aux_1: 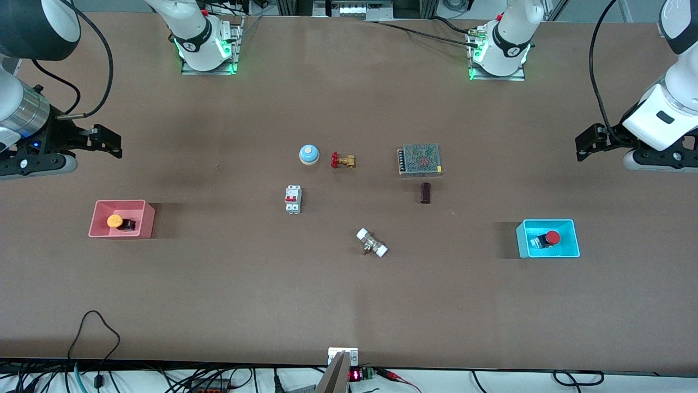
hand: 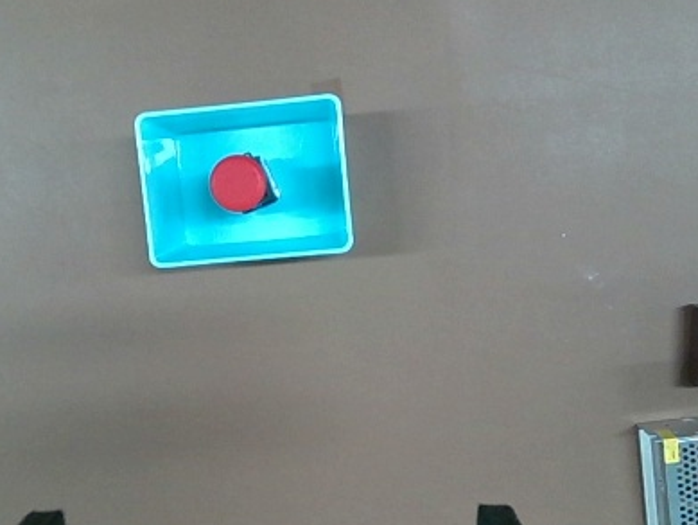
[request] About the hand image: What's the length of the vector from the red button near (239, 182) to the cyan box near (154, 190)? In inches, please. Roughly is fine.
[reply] The 3D distance between the red button near (239, 182) and the cyan box near (154, 190) comes to 3 inches.
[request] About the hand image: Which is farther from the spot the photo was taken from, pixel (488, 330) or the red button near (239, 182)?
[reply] In terms of distance to the camera, between pixel (488, 330) and the red button near (239, 182) the larger belongs to pixel (488, 330).
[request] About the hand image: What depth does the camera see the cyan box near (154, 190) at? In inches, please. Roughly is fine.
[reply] Along the camera's viewing axis, the cyan box near (154, 190) is 20 inches out.
